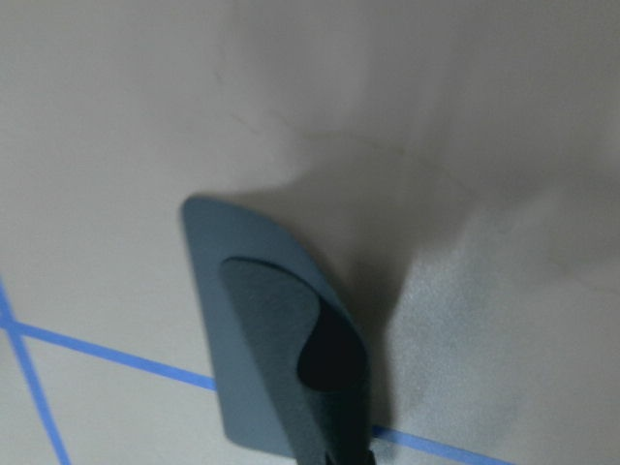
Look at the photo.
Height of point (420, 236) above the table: 0.0cm
